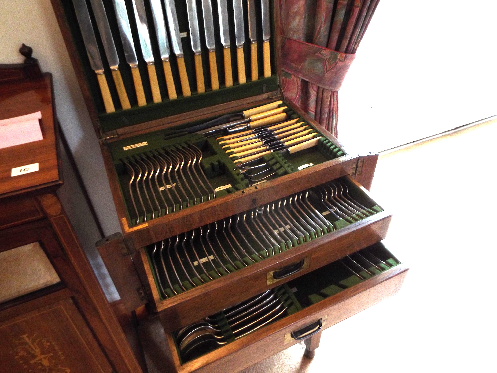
Q1. What's the camera depth reading for the cutlery drawer at pixel 253,270 (inches)? Just the number.
A1. 32.0

Q2. Depth difference? the surface at 177,167 vs. the wooden drawer front at pixel 256,271. Report lengths in inches. Just the number.
A2. 5.3

Q3. Tell me the distance from the camera to the curtain tieback at pixel 315,63. Report lengths in inches. Just the number.
A3. 45.6

Q4. Which is the closer of the two, the surface at 27,306 or the ivory-coloured handle at pixel 105,93?
A4. surface at 27,306

Q5. Depth reading at the felt-lined tray at pixel 208,164 (inches)? Just the number.
A5. 36.4

Q6. I'm trying to tell which is farther from the camera, the surface at 162,107 or the surface at 298,253.
A6. surface at 162,107

